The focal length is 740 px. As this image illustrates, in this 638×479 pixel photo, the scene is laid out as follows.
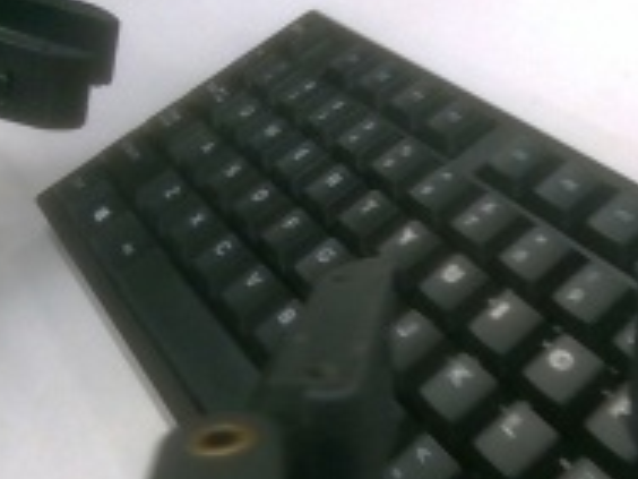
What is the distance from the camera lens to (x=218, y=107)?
274mm

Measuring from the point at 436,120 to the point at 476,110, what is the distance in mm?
13

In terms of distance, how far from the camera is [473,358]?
0.556ft

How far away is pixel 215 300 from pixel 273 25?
0.174 metres

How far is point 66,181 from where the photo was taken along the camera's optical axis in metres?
0.279

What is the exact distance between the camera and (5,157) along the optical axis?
0.339 m

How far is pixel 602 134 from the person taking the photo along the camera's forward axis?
0.748 ft

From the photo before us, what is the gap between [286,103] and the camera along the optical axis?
10.16 inches

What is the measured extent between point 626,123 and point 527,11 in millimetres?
82

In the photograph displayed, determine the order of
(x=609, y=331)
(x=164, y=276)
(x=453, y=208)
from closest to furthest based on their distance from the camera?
1. (x=609, y=331)
2. (x=453, y=208)
3. (x=164, y=276)

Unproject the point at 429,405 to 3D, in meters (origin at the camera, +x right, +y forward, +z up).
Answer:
(0.025, 0.161, -0.037)

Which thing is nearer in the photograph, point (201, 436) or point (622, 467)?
point (201, 436)

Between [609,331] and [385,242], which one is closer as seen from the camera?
[609,331]

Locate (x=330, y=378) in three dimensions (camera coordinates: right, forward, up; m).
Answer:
(0.001, 0.075, -0.014)

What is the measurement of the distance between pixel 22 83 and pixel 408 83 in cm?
11.4

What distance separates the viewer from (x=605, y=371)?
0.489 ft

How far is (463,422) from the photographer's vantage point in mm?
155

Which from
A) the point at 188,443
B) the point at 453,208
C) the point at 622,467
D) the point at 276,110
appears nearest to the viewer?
the point at 188,443

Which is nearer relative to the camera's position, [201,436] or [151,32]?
[201,436]

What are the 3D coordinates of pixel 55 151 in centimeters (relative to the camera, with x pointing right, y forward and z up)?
(-10.7, 33.0, 3.6)

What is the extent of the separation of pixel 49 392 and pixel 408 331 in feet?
0.394

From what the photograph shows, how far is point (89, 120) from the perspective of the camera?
1.107 ft

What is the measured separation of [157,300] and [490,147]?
0.345 ft
